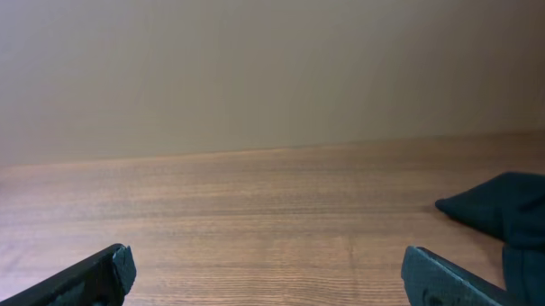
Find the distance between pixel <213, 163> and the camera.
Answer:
The estimated depth of pixel <213, 163> from the camera is 593 millimeters.
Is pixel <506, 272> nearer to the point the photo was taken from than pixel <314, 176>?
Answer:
Yep.
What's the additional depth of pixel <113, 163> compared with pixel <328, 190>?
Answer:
The depth gap between pixel <328, 190> and the farther pixel <113, 163> is 170 millimeters.
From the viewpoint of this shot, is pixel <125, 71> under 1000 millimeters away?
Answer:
Yep.
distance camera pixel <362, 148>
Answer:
The depth at pixel <362, 148> is 584 millimeters.
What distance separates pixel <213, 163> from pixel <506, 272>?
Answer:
Straight-line distance, pixel <213, 163> to pixel <506, 272>: 475 millimeters.
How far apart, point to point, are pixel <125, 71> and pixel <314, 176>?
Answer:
Pixel <125, 71> and pixel <314, 176> are 420 millimeters apart.
